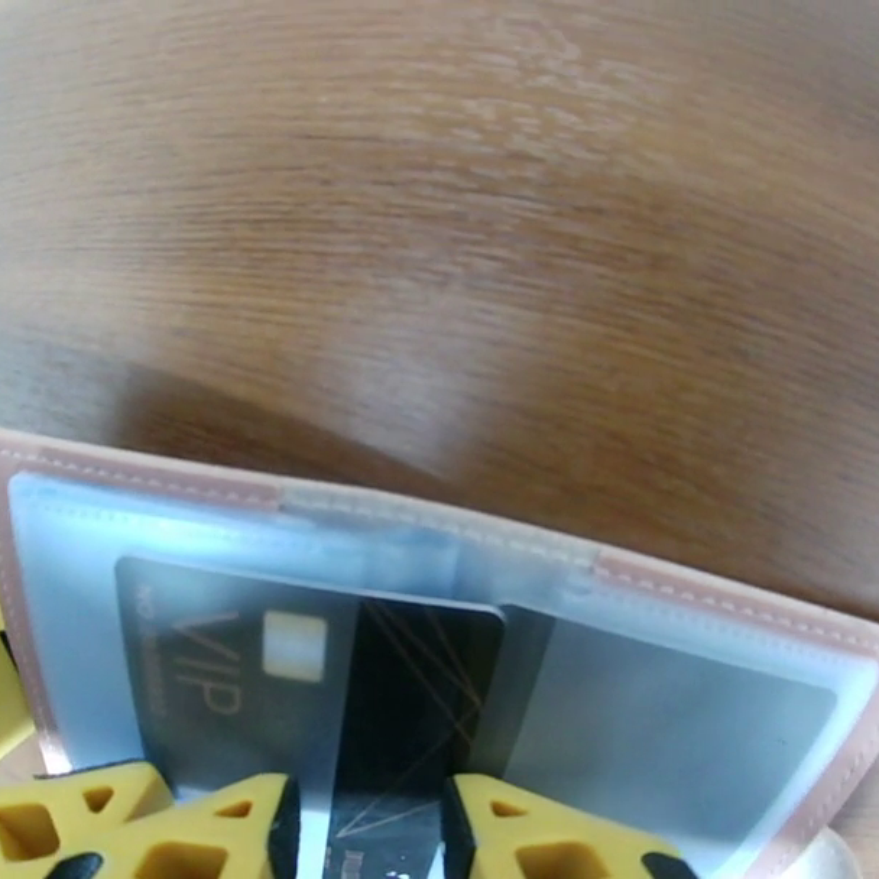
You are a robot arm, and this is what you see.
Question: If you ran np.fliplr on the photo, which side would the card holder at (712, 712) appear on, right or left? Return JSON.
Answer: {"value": "left"}

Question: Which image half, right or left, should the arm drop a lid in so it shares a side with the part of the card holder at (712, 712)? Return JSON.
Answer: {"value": "right"}

